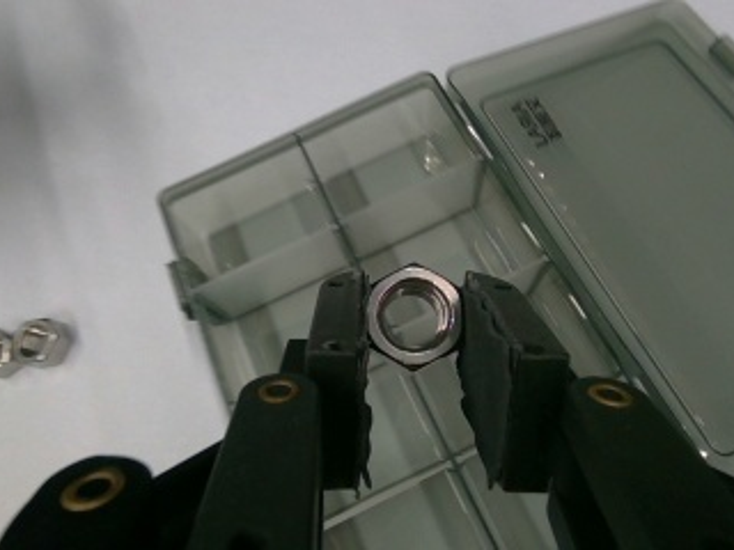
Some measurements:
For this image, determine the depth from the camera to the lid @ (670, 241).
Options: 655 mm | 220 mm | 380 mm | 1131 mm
220 mm

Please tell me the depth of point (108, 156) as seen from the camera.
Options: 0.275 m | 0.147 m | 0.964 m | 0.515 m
0.275 m

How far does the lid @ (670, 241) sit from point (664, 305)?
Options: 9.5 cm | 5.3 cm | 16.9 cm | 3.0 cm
3.0 cm

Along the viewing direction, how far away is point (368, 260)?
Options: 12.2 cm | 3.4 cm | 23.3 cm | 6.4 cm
23.3 cm

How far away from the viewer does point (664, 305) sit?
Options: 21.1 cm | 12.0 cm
21.1 cm

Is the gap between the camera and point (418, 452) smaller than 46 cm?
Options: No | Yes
Yes

